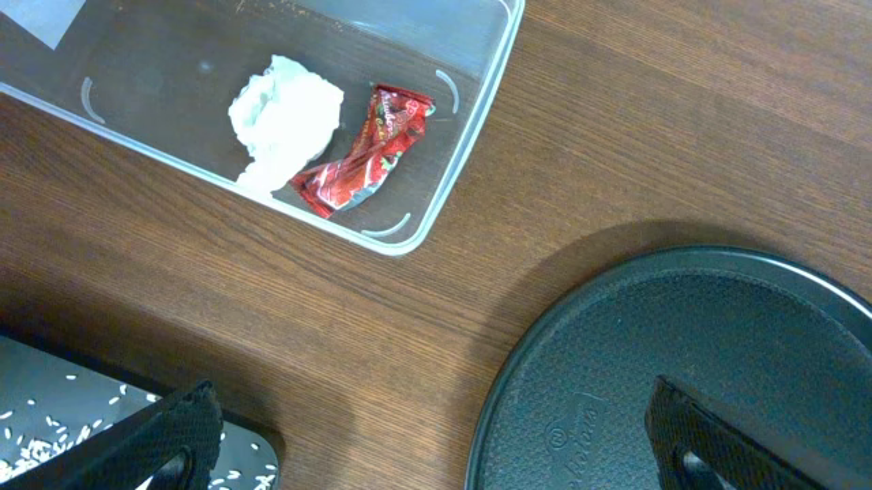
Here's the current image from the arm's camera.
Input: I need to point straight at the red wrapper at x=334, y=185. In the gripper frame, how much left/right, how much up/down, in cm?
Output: left: 6.9, down: 2.3
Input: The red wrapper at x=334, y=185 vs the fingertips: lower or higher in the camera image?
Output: higher
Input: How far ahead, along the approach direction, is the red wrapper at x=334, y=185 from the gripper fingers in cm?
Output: 21.5
